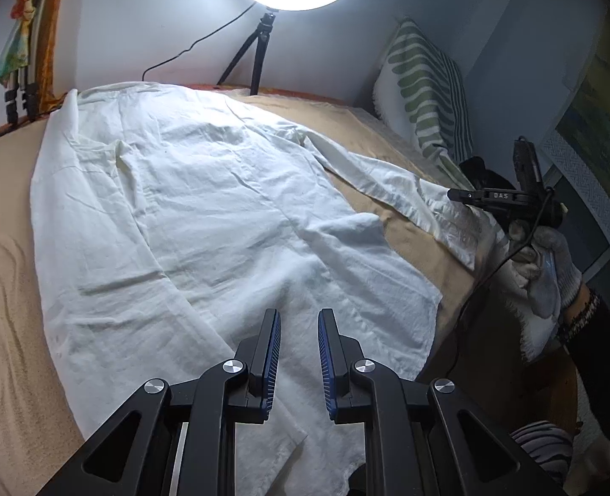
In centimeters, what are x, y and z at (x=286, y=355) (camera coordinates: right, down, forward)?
(-1.2, 7.0, 16.2)

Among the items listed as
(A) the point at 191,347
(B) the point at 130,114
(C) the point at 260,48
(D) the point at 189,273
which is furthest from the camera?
(C) the point at 260,48

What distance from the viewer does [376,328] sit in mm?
203

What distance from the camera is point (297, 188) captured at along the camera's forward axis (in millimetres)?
288

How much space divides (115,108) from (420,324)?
18.91 inches

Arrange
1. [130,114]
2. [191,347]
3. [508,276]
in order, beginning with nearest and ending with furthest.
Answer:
1. [191,347]
2. [130,114]
3. [508,276]

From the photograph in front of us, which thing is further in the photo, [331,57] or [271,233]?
[331,57]

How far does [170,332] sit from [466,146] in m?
1.260

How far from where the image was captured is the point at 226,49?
428 mm

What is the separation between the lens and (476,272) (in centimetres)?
34.4

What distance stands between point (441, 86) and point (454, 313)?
2.764ft

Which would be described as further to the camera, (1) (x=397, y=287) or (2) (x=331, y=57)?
(2) (x=331, y=57)

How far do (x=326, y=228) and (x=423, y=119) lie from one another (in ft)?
2.183

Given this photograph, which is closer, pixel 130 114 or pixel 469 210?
pixel 130 114

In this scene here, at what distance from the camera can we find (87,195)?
0.577 feet

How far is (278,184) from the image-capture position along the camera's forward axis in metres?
0.277

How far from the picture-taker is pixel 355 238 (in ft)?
0.845

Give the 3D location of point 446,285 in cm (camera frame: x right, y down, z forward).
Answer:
(17.5, 4.7, 28.9)

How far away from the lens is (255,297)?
17.8 centimetres

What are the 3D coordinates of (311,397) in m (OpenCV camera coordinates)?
(0.004, 0.095, 0.149)

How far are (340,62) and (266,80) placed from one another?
0.250m

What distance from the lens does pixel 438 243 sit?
348 millimetres

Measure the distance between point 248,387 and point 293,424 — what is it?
84 millimetres
